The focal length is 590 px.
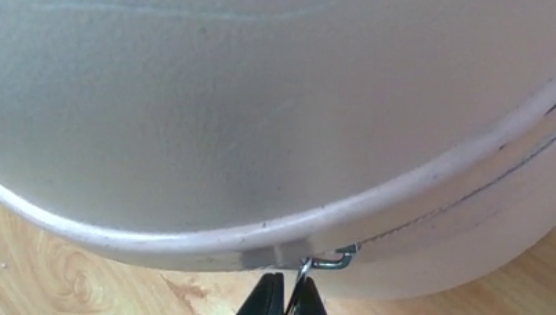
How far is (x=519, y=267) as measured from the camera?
21.8 cm

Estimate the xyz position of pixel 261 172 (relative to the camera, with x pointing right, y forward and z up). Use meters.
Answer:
(-0.003, 0.096, -0.003)

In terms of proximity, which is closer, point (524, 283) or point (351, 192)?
point (351, 192)

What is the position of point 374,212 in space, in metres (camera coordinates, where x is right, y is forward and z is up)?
(0.017, 0.103, -0.010)

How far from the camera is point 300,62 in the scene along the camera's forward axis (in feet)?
0.26

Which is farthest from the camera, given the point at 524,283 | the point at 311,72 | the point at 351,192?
the point at 524,283

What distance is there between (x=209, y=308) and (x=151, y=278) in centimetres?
3.7

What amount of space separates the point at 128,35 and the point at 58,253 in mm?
269

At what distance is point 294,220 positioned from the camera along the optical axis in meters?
0.10

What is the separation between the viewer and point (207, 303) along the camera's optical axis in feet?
0.88

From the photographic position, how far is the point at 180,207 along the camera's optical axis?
0.342ft

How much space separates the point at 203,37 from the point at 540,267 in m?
0.18

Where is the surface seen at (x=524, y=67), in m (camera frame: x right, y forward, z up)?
(0.037, 0.088, 0.013)

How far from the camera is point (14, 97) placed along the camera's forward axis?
3.33 inches

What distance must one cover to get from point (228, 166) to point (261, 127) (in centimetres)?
1.0

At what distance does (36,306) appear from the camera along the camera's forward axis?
308mm

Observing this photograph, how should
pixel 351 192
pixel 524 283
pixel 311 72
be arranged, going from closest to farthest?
1. pixel 311 72
2. pixel 351 192
3. pixel 524 283

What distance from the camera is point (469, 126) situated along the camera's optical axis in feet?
0.31

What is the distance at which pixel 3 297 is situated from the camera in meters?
0.32

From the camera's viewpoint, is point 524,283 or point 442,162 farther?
point 524,283

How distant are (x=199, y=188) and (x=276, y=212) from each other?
0.57 inches

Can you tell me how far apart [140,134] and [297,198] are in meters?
0.03
